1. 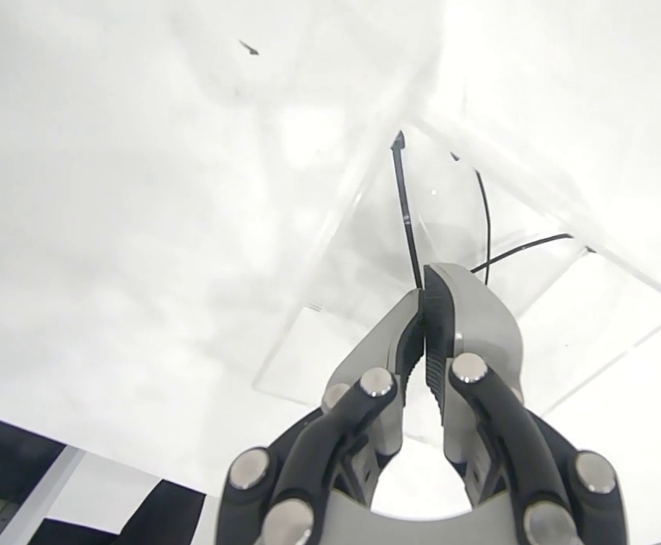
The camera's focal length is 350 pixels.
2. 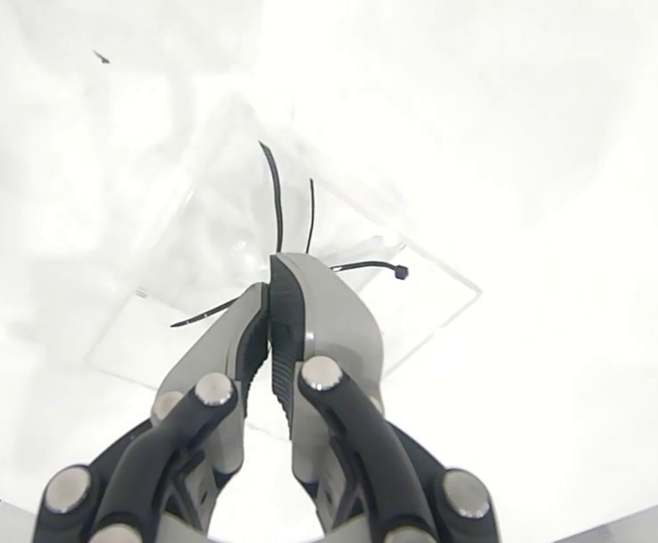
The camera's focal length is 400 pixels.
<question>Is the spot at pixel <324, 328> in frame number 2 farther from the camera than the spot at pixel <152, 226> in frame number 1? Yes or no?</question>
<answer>No.</answer>
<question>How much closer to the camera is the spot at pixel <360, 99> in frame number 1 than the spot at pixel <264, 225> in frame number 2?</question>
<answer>1.9 in.</answer>
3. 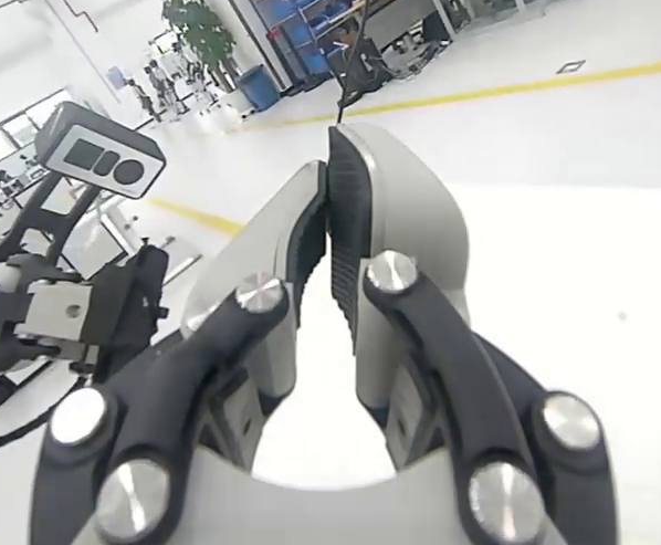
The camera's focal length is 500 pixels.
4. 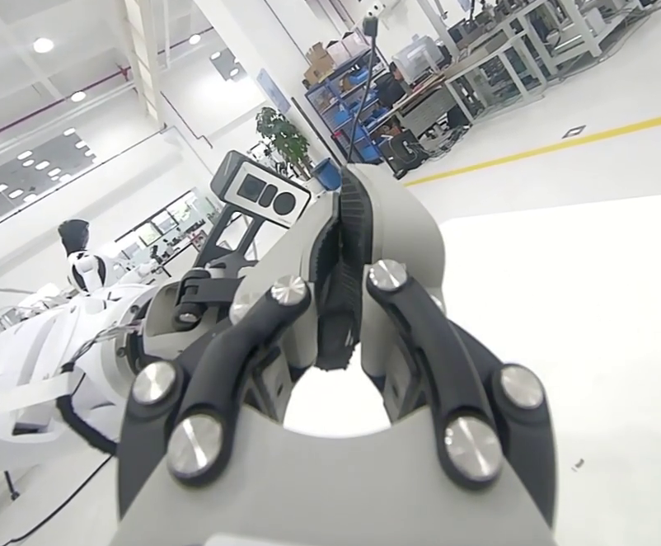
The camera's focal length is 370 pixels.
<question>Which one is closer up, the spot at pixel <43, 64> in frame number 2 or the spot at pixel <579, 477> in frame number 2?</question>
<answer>The spot at pixel <43, 64> in frame number 2.</answer>
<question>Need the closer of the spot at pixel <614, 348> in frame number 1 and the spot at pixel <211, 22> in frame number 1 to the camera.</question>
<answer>The spot at pixel <211, 22> in frame number 1.</answer>
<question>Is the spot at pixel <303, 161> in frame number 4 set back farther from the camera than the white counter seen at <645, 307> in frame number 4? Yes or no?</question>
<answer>Yes.</answer>
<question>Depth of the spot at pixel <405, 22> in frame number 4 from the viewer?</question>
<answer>~187.3 in.</answer>
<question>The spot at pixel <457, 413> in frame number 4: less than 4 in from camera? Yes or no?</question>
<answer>Yes.</answer>
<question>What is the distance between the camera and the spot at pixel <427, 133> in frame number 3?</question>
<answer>~112.0 in.</answer>
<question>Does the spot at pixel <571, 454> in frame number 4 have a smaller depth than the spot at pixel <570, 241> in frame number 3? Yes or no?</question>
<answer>Yes.</answer>
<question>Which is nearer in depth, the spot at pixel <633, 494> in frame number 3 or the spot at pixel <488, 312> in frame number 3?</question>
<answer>The spot at pixel <633, 494> in frame number 3.</answer>
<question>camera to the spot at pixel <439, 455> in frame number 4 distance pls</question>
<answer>~2.7 in.</answer>
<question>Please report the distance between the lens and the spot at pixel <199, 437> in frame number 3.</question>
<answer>~3.0 in.</answer>
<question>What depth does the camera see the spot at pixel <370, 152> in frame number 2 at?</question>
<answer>~5.7 in.</answer>
